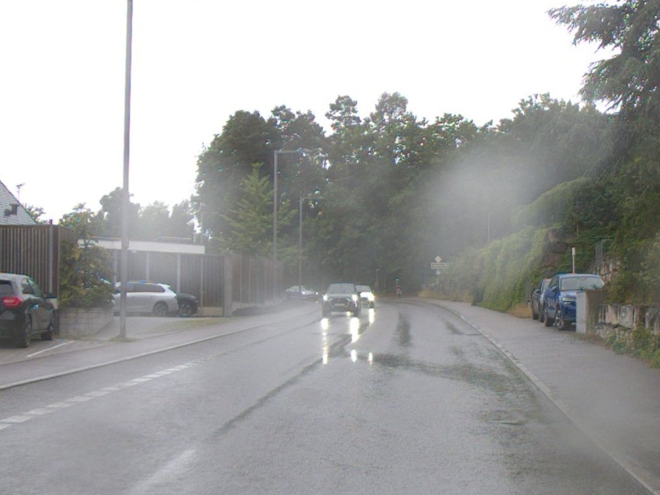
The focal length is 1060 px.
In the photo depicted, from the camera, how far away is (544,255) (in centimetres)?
4545

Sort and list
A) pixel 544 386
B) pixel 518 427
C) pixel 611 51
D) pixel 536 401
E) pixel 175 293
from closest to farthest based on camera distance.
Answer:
pixel 518 427, pixel 536 401, pixel 544 386, pixel 611 51, pixel 175 293

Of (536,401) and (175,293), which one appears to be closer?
(536,401)

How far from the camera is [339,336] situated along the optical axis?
170 ft

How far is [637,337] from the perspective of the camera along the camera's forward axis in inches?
826

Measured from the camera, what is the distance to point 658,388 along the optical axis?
1503 centimetres

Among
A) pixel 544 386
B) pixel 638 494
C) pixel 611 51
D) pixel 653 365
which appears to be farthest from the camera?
pixel 611 51

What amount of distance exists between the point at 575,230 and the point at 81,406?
35193mm

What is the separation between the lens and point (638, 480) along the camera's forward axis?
8.26 meters

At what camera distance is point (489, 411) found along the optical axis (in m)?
13.2

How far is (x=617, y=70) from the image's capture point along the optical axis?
101ft

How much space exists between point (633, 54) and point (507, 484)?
23.7m

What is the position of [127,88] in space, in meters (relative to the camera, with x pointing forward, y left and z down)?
(26.06, 4.86, -3.65)

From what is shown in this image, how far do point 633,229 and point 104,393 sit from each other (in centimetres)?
1826

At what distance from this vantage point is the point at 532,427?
11831 mm

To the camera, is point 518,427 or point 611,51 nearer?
point 518,427

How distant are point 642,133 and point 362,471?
20.8 meters

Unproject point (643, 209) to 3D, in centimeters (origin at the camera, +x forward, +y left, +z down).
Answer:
(2656, -796, -91)

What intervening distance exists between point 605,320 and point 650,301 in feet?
9.53

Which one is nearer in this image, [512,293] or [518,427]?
[518,427]

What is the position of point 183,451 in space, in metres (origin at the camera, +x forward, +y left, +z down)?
(9.89, 1.36, 1.81)

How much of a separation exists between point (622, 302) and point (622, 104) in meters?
4.79

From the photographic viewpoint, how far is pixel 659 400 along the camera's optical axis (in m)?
13.6
